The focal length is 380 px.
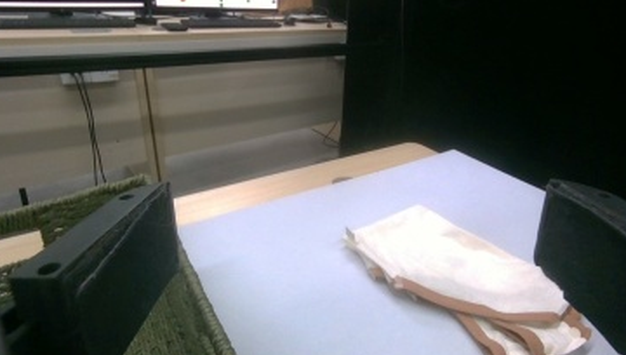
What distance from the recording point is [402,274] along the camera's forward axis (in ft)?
1.273

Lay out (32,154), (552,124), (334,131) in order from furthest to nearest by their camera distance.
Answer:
(334,131) > (32,154) > (552,124)

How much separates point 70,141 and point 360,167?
111.6 centimetres

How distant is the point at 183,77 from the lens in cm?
145.5

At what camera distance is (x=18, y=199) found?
149.1 cm

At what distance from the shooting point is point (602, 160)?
3.271 feet

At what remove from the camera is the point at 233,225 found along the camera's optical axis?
47.1 centimetres

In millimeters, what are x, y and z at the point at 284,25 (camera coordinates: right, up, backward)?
(-133, 701, -1723)

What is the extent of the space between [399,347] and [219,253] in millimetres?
212

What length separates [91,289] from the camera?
0.203ft

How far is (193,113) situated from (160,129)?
0.143 metres

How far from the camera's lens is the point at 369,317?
1.175ft

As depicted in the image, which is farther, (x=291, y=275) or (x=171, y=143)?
(x=171, y=143)

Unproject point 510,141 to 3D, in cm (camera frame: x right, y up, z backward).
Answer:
(64.7, 11.7, -122.2)

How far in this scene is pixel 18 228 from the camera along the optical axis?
29.2cm

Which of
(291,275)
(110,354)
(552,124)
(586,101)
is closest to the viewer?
(110,354)

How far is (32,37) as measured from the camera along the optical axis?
110.3cm

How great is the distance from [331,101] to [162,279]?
6.161ft

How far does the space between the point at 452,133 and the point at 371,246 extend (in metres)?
1.122

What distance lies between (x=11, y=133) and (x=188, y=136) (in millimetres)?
578

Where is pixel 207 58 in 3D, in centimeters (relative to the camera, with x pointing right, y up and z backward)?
(-30.3, 34.3, -108.2)

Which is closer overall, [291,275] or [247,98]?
[291,275]

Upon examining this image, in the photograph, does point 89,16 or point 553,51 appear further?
point 89,16
